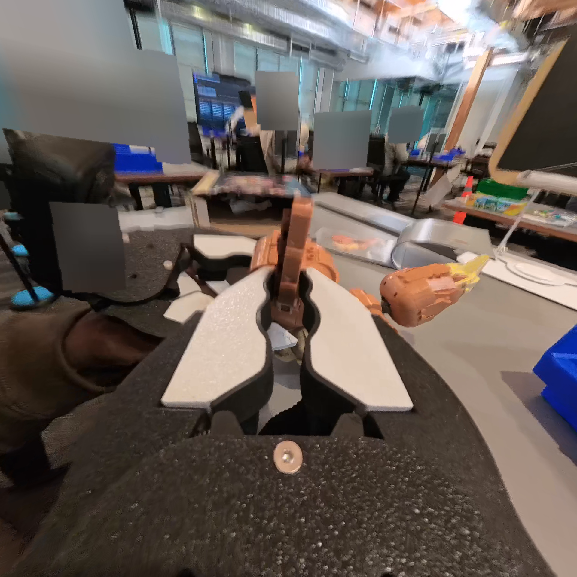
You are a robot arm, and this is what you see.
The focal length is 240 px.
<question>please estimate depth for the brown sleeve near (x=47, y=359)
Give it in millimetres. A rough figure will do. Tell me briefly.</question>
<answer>188mm.</answer>
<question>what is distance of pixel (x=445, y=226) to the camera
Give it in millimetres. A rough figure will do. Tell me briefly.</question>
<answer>Roughly 448mm.</answer>
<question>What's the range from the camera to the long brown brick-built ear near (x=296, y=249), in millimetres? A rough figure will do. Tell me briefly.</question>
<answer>Around 103mm.</answer>
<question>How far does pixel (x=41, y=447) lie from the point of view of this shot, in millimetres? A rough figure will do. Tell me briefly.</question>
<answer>Approximately 336mm.</answer>
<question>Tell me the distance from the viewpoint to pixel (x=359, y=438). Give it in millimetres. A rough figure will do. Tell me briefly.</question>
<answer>Around 54mm.</answer>
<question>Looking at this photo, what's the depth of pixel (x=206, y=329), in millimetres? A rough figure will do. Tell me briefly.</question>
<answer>It's about 86mm away.</answer>
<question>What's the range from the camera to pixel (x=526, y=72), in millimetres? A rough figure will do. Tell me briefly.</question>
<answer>Maybe 4967mm.</answer>
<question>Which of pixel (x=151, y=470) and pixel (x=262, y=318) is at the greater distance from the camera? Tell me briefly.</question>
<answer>Pixel (x=262, y=318) is further away.</answer>
